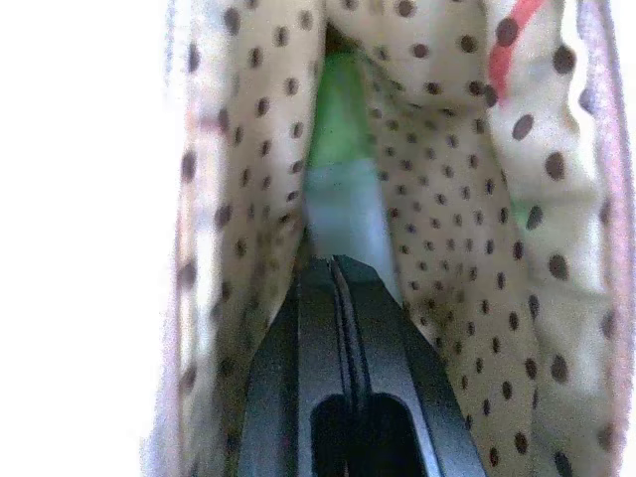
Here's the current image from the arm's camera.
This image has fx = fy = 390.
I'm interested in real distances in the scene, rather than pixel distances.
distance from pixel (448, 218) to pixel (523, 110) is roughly 5 cm
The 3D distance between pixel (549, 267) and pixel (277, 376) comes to 5 cm.
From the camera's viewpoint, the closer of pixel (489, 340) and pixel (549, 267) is pixel (549, 267).
